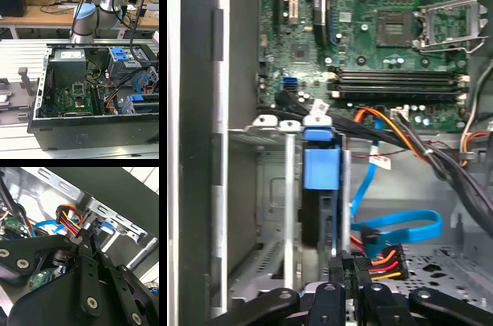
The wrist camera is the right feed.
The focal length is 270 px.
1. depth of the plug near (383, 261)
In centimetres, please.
18.0 centimetres
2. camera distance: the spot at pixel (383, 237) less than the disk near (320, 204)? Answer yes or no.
Yes
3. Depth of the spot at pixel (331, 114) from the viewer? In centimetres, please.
24.7 centimetres
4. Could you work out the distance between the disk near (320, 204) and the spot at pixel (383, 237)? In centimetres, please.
5.3 centimetres
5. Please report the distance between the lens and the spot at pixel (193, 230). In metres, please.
0.159 metres
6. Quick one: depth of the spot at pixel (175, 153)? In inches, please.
13.2 inches
